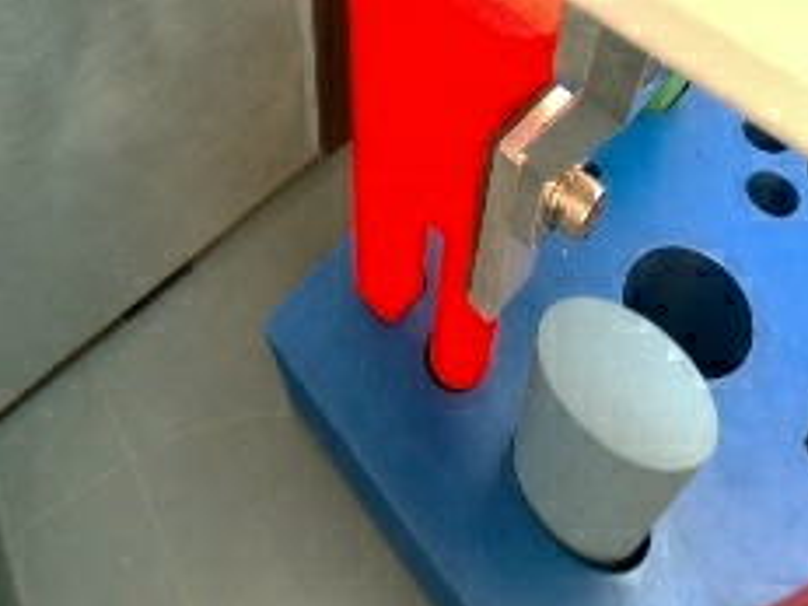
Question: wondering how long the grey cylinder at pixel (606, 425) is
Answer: About 5.4 cm

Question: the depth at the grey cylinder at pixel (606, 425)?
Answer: About 12.3 cm

